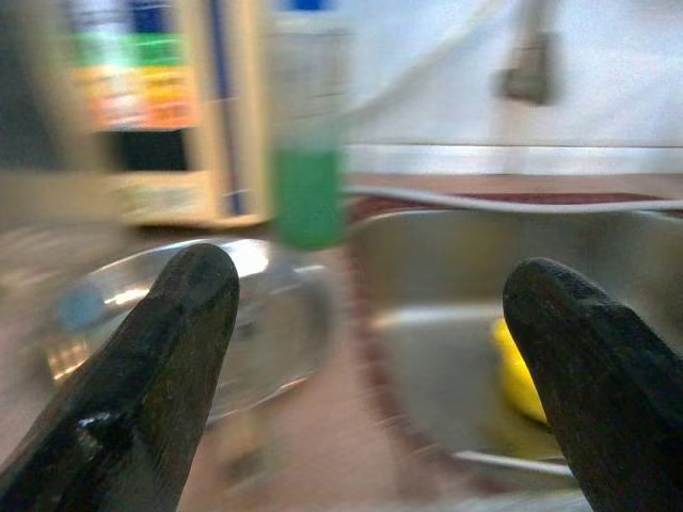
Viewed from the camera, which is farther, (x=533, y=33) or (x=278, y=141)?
(x=533, y=33)

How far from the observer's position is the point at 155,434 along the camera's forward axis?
0.061 meters

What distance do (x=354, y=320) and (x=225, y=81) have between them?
0.606 feet

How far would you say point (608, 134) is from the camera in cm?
54.1

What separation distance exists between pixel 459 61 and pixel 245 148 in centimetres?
28.8

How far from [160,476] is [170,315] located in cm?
2.5

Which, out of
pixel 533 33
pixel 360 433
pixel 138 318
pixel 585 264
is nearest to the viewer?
pixel 138 318

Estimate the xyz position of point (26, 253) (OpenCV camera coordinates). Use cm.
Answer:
(-20.4, -0.2, 27.2)

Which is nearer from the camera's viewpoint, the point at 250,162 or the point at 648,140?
the point at 250,162

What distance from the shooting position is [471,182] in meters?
0.518

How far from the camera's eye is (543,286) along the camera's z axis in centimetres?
8.7

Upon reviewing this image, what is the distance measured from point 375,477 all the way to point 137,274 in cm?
19.4

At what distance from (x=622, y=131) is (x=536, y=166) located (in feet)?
0.381

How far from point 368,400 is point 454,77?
0.393 meters

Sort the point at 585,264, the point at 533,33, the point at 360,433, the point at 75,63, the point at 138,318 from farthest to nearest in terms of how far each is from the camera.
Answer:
1. the point at 585,264
2. the point at 533,33
3. the point at 75,63
4. the point at 360,433
5. the point at 138,318

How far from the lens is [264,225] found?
1.206ft

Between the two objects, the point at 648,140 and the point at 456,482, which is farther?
the point at 648,140

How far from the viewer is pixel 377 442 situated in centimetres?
20.5

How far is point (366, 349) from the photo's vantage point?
0.263 m

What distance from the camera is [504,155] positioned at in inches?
21.17

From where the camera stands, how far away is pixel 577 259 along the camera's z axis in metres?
0.516

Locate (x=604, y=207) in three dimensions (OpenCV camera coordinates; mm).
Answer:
(291, -54, 477)

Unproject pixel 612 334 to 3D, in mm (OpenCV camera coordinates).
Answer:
(43, 13, 69)
